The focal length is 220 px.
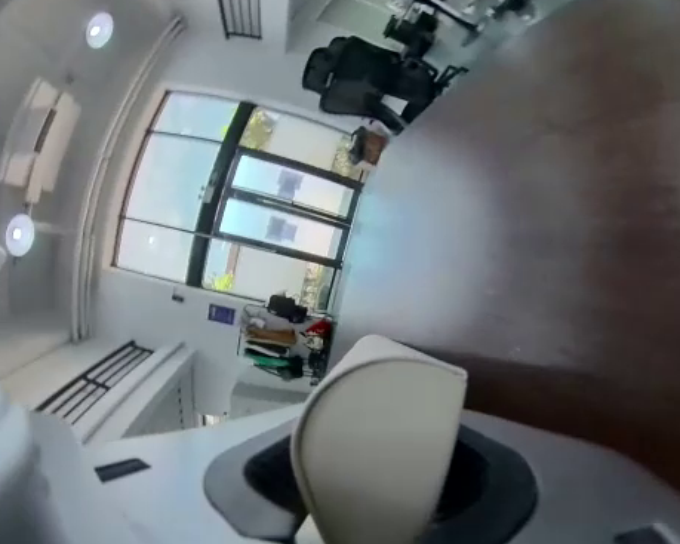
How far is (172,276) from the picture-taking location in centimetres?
364.8

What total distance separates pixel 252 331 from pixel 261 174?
272.6 cm

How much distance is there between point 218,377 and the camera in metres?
3.59

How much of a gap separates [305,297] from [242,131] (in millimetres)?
3293

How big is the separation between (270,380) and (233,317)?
1306 millimetres

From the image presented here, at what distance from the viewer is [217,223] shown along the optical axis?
3760 millimetres

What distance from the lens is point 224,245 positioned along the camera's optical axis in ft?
12.52

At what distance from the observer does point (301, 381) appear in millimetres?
3860

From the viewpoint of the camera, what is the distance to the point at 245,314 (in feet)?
11.51

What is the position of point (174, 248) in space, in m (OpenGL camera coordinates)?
(-2.996, 0.466, -3.630)

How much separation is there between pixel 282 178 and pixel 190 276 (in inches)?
94.02

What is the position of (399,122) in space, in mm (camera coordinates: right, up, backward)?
(370, 1017, -1327)

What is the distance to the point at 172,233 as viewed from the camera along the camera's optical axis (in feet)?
11.84

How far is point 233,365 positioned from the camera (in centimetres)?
363.0

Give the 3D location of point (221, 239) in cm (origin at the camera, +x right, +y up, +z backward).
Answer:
(-210.4, 59.4, -379.3)

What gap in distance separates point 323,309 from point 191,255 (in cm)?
259.8

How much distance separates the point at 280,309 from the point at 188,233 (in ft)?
7.21

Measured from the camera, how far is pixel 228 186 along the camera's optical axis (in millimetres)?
3750
